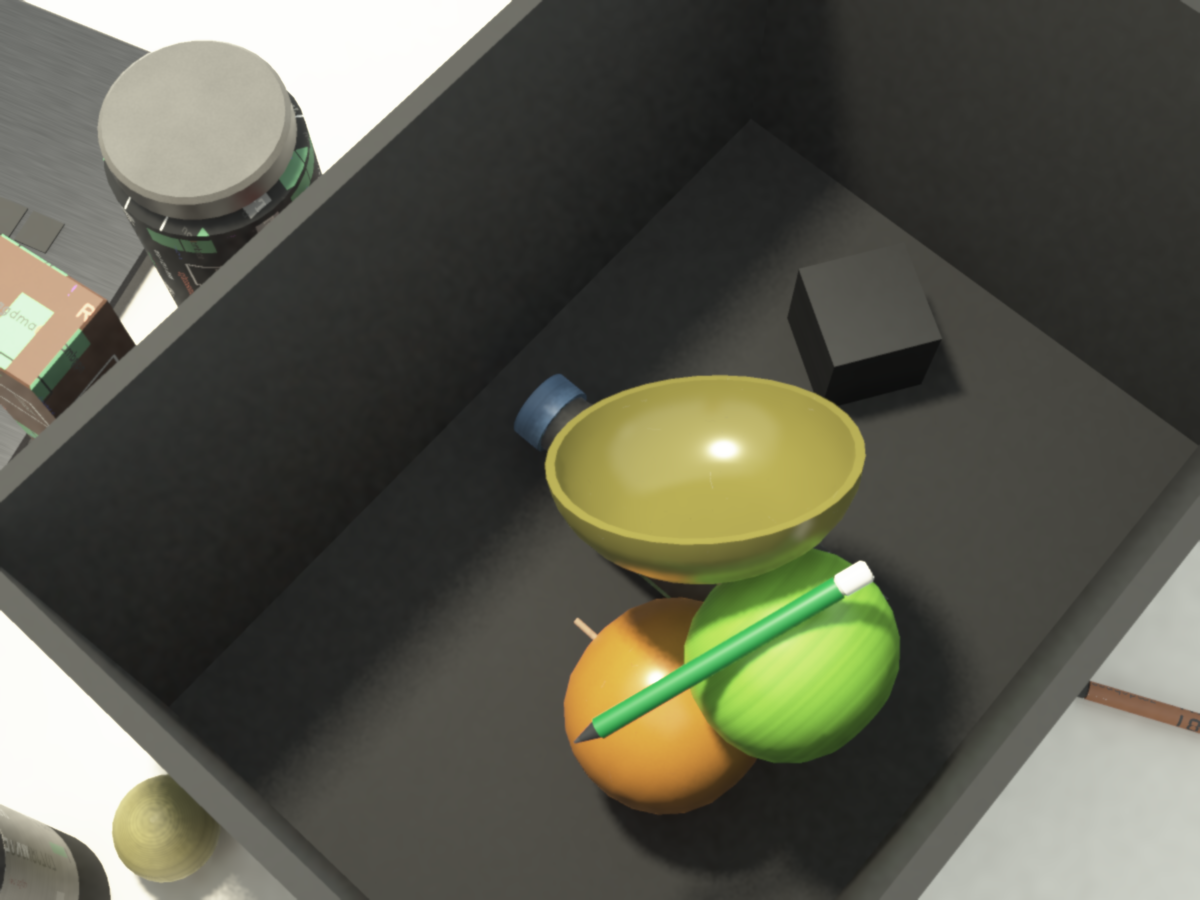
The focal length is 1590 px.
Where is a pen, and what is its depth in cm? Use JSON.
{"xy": [728, 652], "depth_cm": 48.8}
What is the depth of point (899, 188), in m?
0.689
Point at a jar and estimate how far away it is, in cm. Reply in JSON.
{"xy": [202, 154], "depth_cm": 59.1}
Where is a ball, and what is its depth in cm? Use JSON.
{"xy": [163, 831], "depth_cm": 58.2}
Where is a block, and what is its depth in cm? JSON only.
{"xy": [863, 325], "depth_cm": 64.4}
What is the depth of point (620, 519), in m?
0.534
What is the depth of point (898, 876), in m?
0.399
